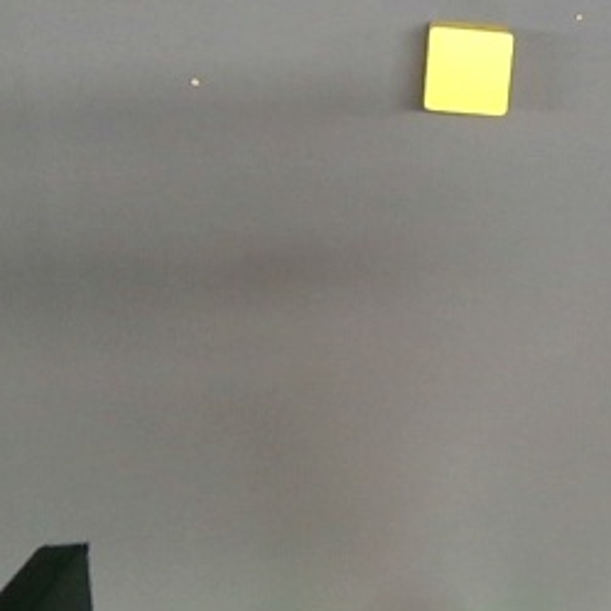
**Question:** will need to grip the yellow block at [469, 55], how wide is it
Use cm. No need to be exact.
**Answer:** I'd say 5 cm.

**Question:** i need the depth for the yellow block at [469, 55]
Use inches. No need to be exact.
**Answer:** Looks like 22 in.

